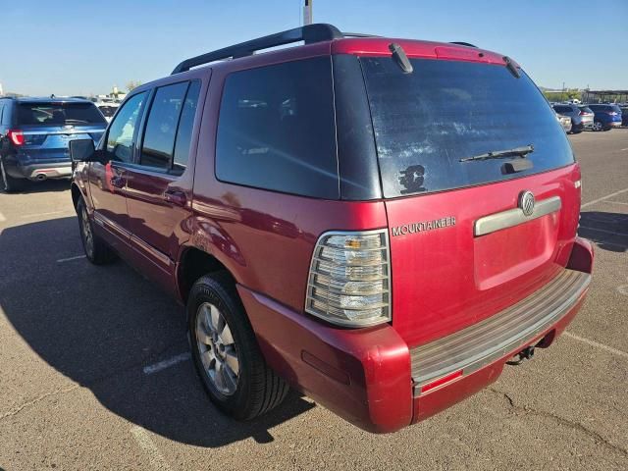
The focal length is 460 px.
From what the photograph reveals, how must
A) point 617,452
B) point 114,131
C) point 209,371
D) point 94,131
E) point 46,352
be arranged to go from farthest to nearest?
1. point 94,131
2. point 114,131
3. point 46,352
4. point 209,371
5. point 617,452

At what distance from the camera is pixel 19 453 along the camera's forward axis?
240 centimetres

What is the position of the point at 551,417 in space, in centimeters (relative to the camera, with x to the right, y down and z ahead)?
(132, 101, 257)

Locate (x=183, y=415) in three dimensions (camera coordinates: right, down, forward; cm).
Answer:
(-76, 105, 270)

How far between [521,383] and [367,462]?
1200 mm

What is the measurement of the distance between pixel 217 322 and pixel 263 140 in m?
1.06

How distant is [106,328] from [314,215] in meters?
2.70

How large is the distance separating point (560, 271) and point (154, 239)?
269cm

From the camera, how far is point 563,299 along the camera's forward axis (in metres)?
2.48

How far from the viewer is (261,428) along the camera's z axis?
2582 mm

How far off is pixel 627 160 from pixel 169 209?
1583 cm

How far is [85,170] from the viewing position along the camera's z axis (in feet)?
15.7

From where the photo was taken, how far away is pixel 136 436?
2.53 meters

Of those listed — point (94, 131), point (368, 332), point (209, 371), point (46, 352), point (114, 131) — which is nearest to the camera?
point (368, 332)

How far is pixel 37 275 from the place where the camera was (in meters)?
4.99

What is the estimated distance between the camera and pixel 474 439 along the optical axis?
7.95 feet

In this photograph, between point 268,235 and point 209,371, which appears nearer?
point 268,235

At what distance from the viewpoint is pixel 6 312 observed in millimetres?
4105

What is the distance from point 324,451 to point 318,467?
11 centimetres

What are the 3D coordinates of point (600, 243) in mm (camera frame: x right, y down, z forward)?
(3493, 102, 5652)

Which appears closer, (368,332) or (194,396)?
(368,332)

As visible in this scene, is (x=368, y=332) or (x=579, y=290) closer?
(x=368, y=332)

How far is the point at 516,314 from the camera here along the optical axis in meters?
2.30
